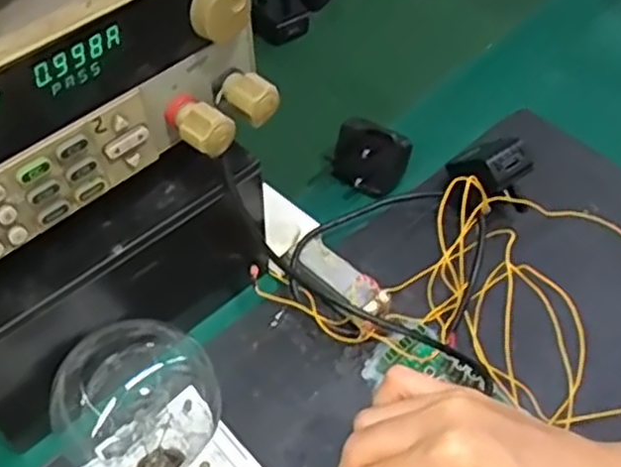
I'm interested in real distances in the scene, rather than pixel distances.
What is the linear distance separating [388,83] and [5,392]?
16.19 inches

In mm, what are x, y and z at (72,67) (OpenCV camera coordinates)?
(-103, -71, 309)

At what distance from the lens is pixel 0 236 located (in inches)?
12.33

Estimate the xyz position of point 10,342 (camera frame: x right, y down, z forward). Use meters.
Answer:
(-0.170, 0.062, 0.406)

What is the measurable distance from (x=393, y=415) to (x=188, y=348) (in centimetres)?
8.9

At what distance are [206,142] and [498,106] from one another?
349 millimetres

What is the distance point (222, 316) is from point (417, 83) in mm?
301

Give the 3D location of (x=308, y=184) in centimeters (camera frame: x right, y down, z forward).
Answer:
(-0.1, -3.6, 53.5)

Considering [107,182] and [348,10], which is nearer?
[107,182]

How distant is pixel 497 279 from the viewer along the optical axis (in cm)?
42.2

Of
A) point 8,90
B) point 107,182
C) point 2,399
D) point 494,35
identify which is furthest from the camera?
point 494,35

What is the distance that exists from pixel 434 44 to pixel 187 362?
0.418 meters

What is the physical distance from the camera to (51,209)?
324 mm

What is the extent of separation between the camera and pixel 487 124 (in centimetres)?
62.1

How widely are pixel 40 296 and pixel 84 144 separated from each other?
75mm

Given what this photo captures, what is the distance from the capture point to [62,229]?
1.182 ft

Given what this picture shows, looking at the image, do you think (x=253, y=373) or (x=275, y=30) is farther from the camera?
(x=275, y=30)

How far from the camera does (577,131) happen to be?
23.80 inches

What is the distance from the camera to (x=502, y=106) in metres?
0.610

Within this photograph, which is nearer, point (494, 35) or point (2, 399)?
point (2, 399)

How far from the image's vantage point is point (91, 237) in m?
0.356

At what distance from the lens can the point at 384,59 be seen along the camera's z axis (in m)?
0.644

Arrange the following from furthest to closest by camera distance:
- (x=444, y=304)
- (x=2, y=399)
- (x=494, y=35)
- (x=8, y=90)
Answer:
1. (x=494, y=35)
2. (x=444, y=304)
3. (x=2, y=399)
4. (x=8, y=90)
